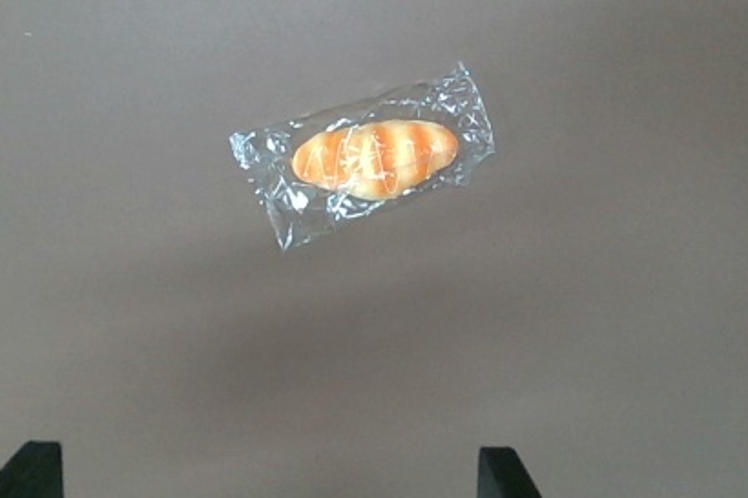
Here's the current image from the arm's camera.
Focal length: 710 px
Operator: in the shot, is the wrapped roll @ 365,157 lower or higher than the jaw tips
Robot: higher
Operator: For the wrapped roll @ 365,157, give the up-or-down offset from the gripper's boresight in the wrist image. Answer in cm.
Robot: up: 1.4
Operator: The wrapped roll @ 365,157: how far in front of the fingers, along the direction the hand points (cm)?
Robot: 40.4
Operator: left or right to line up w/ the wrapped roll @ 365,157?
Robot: right
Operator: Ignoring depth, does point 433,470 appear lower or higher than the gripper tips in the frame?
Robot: lower
